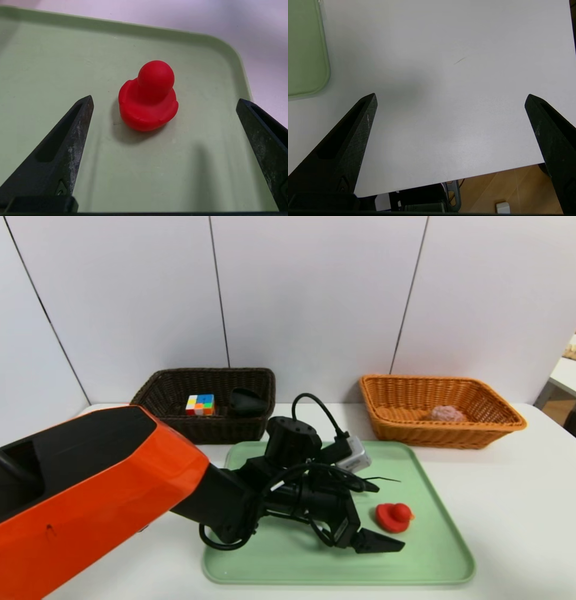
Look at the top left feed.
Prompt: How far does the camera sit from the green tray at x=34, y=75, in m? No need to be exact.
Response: Around 0.17 metres.

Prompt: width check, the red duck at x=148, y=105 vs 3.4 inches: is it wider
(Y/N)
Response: N.

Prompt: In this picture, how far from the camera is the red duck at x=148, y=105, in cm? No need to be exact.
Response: Around 14 centimetres.

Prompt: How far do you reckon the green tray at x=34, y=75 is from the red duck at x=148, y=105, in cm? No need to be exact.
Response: Around 11 centimetres.

